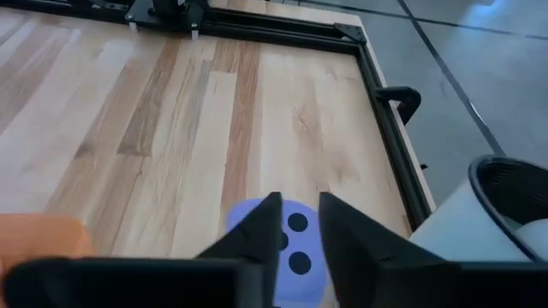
### Suppose you drive the end effector forward by 19 cm. Would you still come up short of the die seen at (296, 249)? Answer yes or no.
No.

### left/right distance from the fingertips to the black frame rail seen at (389, 128)
Answer in cm.
Something like 16.2 cm right.

### Would the hand remain short of the black frame rail seen at (389, 128) following a 20 cm forward move along its axis? Answer yes or no.
Yes.

### Verify: TCP axis passes within 4 cm of the die seen at (296, 249). Answer yes or no.
No.

